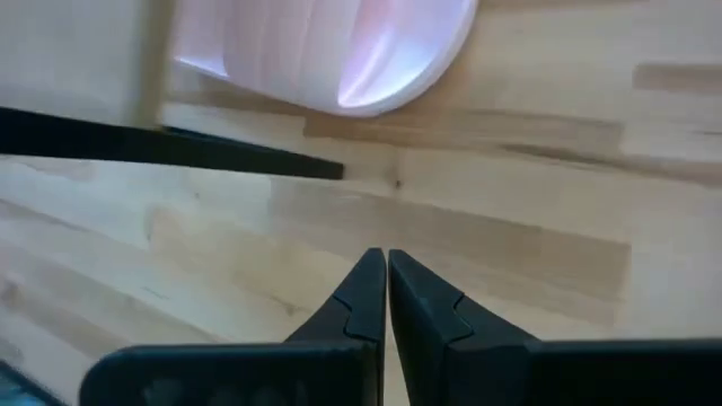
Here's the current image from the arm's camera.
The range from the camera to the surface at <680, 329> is 178 mm.
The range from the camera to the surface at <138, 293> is 336 mm.
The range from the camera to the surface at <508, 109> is 207 mm.
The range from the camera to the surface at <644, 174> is 182 mm.
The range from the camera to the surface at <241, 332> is 287 mm.
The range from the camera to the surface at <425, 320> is 71 mm.
